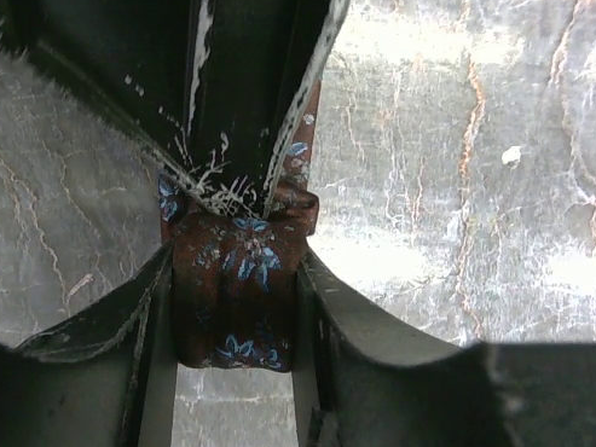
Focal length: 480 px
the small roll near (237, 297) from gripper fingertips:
1.2 inches
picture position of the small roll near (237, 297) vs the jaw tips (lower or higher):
lower
